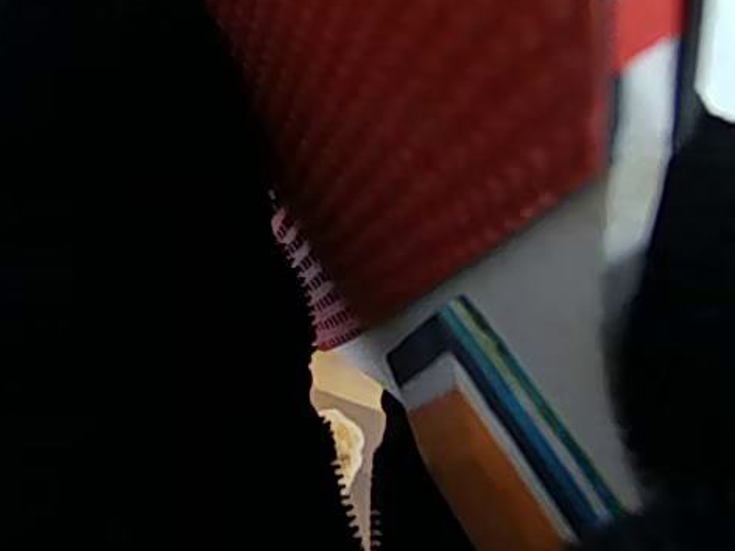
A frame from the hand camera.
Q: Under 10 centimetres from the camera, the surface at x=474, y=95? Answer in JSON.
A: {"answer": true}
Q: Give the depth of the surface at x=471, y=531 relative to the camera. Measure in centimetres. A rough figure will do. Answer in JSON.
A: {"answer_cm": 10}
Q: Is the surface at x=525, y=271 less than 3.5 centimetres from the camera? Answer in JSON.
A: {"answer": false}
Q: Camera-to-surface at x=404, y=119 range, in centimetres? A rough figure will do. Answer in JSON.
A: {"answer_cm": 8}
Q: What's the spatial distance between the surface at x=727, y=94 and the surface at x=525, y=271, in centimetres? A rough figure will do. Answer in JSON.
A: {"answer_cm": 47}
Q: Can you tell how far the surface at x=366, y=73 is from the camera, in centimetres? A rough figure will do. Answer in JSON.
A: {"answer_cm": 8}
